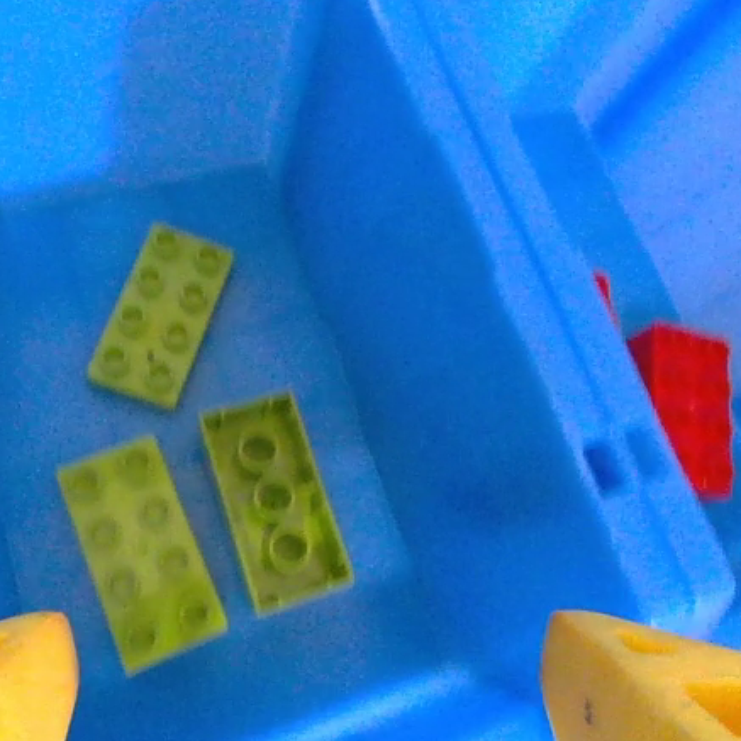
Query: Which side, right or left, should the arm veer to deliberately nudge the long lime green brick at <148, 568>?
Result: left
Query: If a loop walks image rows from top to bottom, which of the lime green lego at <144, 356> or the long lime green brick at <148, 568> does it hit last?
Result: the long lime green brick
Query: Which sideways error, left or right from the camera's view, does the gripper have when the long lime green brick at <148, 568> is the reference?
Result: right
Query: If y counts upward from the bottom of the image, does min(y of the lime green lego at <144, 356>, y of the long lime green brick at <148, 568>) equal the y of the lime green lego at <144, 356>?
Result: no
